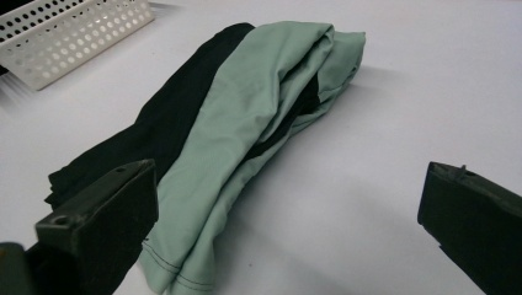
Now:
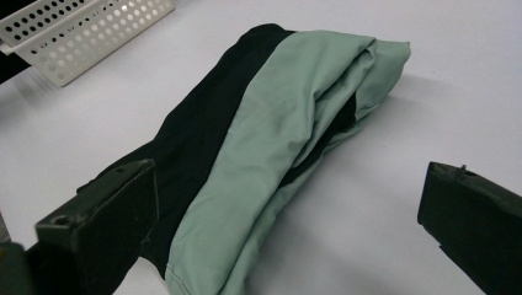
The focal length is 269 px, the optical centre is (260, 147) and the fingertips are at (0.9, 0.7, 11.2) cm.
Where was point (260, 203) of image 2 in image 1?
[228, 169]
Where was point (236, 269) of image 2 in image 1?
[205, 230]
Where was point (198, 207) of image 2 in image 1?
[170, 179]
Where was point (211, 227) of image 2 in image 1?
[181, 194]
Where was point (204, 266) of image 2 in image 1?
[174, 229]
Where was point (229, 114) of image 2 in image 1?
[201, 95]
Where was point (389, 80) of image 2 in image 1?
[348, 64]
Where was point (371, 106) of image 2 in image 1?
[333, 88]
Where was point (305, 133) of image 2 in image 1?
[272, 109]
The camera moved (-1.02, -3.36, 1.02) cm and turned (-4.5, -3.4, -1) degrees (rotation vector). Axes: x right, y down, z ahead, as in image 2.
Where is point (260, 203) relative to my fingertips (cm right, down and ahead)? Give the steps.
Same point in image 1: (228, 169)
Lens distortion: small
Corrected for the turn = (228, 169) rotated by (4.5, 3.4, 1) degrees = (244, 147)
Disparity in y = 147 - 203 = -56 px
Pixels from centre = 147 - 147 = 0 px
Depth = (focal length * move down - pixels from centre * move ahead) / disparity = (269 * (-3.36) - 0 * 1.02) / (-56) = (-903.84 - 0) / (-56) = -903.84 / (-56) = 16.1 cm
Right of the camera = (x - centre x) * depth / focal length = (260 - 260) * 16.1 / 269 = 0.0 cm
Down from the camera = (y - centre y) * depth / focal length = (203 - 147) * 16.1 / 269 = 3.4 cm
Offset = (right, down, depth) - fingertips = (0.0, 3.4, 16.1) - (0.9, 0.7, 11.2) = (-0.9, 2.7, 4.9) cm
Would the fingertips close on that exact spot? no
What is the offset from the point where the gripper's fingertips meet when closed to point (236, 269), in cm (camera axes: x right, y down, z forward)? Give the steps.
Same point in image 1: (205, 230)
Lens distortion: small
Corrected for the turn = (205, 230) rotated by (4.5, 3.4, 1) degrees = (221, 206)
Disparity in y = 206 - 269 = -63 px
Pixels from centre = 206 - 147 = 59 px
Depth = (focal length * move down - pixels from centre * move ahead) / disparity = (269 * (-3.36) - 59 * 1.02) / (-63) = (-903.84 - 60.18) / (-63) = -964.02 / (-63) = 15.3 cm
Right of the camera = (x - centre x) * depth / focal length = (236 - 260) * 15.3 / 269 = -1.4 cm
Down from the camera = (y - centre y) * depth / focal length = (269 - 147) * 15.3 / 269 = 6.9 cm
Offset = (right, down, depth) - fingertips = (-1.4, 6.9, 15.3) - (0.9, 0.7, 11.2) = (-2.3, 6.2, 4.1) cm
Would the fingertips close on that exact spot? no
